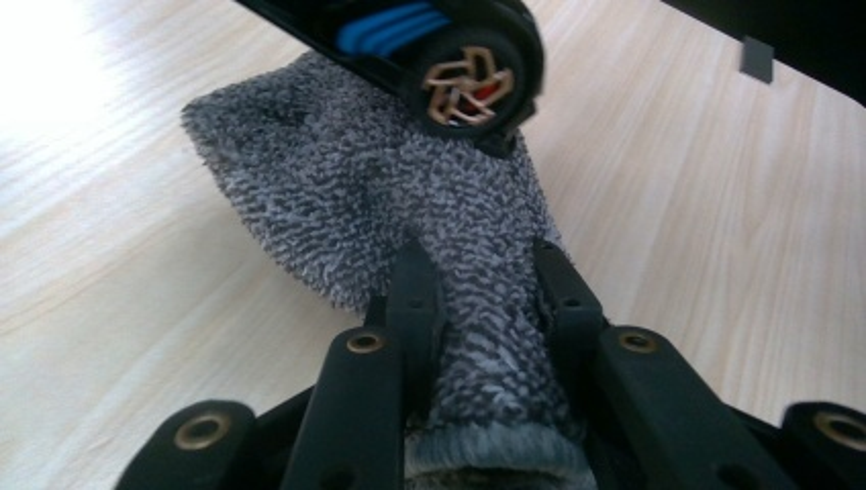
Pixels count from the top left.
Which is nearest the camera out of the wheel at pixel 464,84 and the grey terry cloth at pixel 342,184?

The wheel

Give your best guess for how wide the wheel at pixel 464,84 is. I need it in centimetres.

About 2.1 cm

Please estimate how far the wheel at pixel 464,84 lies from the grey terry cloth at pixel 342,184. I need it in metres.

About 0.043 m

